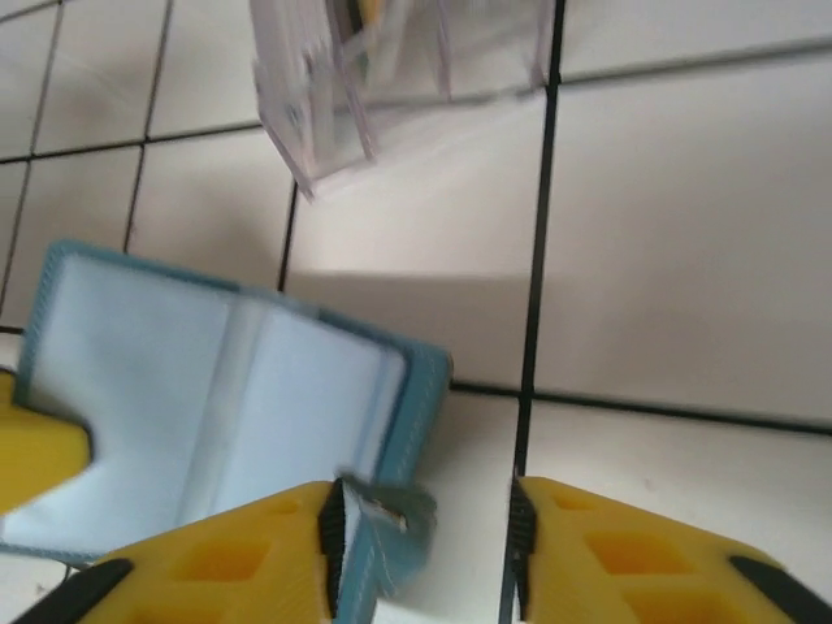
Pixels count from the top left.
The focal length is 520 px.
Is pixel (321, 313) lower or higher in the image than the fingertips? higher
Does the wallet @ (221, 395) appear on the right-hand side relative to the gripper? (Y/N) N
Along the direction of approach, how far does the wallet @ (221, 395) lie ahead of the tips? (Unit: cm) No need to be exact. 7 centimeters
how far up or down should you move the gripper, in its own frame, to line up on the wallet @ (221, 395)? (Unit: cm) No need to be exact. down: 2 centimeters
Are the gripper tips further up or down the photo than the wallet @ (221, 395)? down
